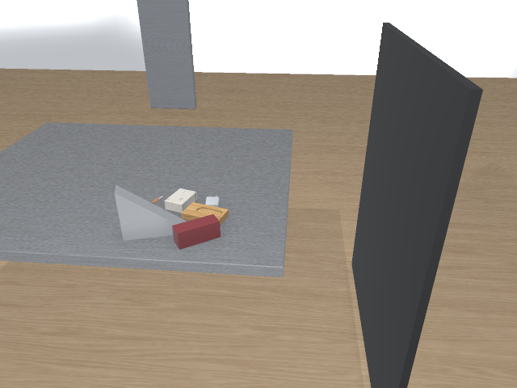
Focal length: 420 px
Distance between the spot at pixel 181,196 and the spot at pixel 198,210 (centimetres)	8
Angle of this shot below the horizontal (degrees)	29
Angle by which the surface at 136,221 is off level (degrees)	90
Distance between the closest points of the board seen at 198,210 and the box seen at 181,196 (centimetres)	1
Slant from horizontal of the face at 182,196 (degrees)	0
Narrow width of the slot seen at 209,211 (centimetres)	3
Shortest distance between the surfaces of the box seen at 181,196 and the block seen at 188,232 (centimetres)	11
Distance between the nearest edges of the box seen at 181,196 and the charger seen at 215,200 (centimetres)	3
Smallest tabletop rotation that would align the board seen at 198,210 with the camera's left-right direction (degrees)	22
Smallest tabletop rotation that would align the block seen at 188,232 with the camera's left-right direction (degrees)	29
